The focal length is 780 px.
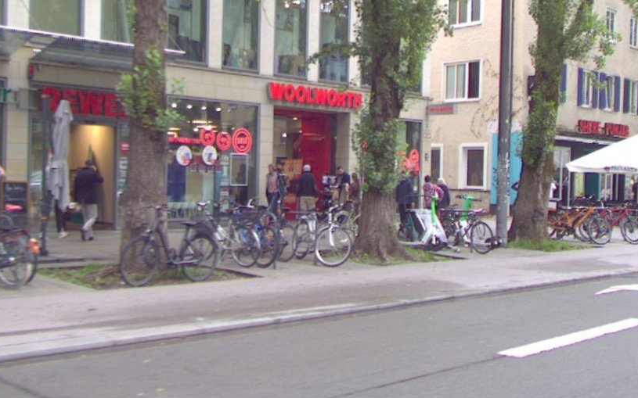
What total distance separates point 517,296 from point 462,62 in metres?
24.5

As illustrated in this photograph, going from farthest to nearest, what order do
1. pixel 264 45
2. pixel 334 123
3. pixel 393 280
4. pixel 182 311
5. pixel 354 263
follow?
pixel 334 123
pixel 264 45
pixel 354 263
pixel 393 280
pixel 182 311

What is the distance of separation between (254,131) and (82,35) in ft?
19.6

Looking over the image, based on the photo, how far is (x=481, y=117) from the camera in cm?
3376

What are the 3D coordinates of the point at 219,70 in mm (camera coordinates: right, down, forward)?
(-2734, -3386, 21079)

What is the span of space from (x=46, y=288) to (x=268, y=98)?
13457 mm

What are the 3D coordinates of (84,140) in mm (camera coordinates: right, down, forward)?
(-6736, -1609, 21645)

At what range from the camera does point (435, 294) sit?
11.1m

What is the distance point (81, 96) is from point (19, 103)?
5.08ft

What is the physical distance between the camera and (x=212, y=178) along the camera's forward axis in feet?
70.4

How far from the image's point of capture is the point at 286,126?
27.4 m

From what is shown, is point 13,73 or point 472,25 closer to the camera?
point 13,73

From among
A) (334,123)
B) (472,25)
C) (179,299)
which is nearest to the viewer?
(179,299)

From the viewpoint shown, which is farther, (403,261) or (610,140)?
(610,140)

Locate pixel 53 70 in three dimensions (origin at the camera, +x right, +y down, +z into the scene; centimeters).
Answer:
(-620, -289, 1753)

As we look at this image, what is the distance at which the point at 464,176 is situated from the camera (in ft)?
113

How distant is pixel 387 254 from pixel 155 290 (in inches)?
249

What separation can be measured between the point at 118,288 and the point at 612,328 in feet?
19.3

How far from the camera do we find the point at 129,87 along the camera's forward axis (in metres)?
11.5

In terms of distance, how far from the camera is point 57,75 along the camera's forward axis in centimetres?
1764

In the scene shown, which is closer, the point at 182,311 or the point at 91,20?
the point at 182,311

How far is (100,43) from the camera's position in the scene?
18.6 m

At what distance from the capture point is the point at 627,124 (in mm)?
36269
